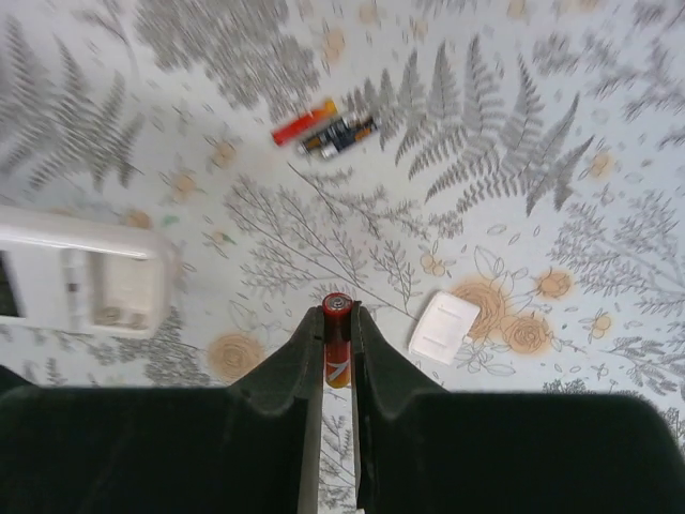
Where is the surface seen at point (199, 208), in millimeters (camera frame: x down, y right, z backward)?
(-36, -96, -281)

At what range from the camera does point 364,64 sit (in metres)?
0.26

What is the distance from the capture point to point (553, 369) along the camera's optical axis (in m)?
0.29

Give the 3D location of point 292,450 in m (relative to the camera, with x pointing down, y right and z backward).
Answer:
(0.027, -0.007, -0.060)

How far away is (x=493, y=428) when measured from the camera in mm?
32

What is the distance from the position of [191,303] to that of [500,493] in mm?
292

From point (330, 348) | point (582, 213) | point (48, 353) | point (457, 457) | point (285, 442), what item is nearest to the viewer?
point (457, 457)

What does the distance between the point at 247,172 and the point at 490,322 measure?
0.19m

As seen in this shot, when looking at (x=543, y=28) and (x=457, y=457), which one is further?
(x=543, y=28)

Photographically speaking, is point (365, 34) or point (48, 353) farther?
point (48, 353)

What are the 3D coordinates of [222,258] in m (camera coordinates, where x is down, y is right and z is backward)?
(-0.002, -0.083, -0.288)

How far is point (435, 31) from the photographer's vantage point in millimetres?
251

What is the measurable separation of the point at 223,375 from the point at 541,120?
0.904 feet

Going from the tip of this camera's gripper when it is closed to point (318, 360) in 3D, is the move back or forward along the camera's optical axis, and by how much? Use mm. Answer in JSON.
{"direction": "back", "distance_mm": 41}

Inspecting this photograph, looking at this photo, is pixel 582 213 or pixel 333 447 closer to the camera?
pixel 582 213

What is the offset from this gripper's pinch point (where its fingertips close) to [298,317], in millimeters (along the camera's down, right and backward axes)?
(20, -30, -146)

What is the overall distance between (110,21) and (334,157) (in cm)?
16.2

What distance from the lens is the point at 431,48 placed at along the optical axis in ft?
0.83

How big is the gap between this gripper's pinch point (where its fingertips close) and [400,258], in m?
0.14

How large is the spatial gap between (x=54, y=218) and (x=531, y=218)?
0.26 m

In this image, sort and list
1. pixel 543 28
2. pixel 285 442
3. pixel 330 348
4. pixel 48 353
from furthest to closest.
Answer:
pixel 48 353 > pixel 543 28 > pixel 330 348 > pixel 285 442

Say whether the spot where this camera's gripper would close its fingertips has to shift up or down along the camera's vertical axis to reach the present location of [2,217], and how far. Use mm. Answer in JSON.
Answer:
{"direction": "up", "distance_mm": 33}

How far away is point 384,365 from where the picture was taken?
0.09 metres

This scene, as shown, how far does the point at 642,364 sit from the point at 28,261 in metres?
0.36

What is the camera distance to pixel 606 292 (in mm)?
281

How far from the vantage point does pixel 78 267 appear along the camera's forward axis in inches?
5.77

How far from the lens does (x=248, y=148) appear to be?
0.27m
